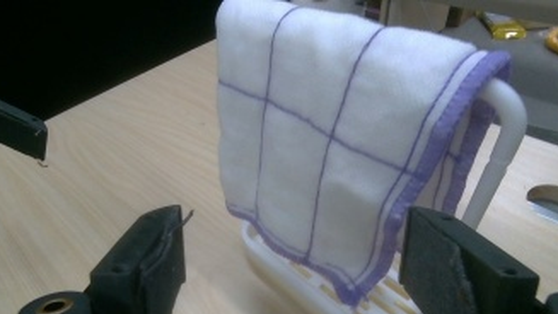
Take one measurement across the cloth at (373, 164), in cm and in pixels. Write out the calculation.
Real size ≈ 12.8 cm
Edges: (222, 131), (462, 184)
Apparent size = √((462 − 222)² + (184 − 131)²) = 246 px
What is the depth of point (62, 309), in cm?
6.3
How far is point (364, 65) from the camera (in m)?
0.14
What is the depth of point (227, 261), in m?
0.32
